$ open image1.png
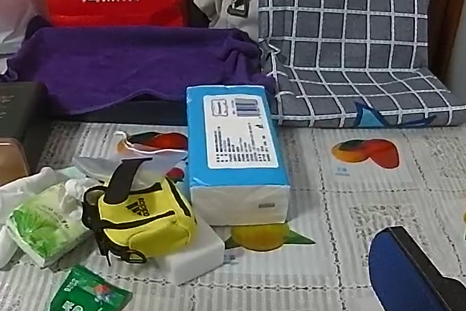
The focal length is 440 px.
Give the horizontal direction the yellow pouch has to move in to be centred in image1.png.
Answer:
Right.
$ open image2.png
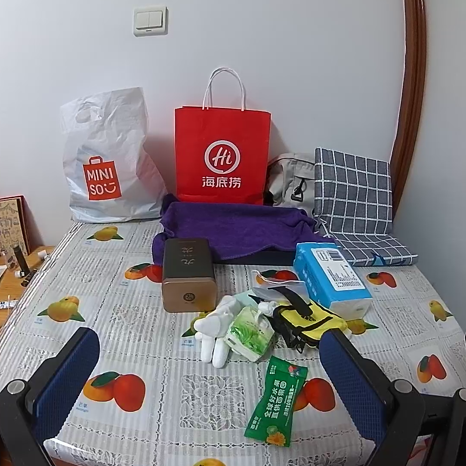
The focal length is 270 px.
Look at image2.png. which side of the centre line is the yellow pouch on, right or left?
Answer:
Right.
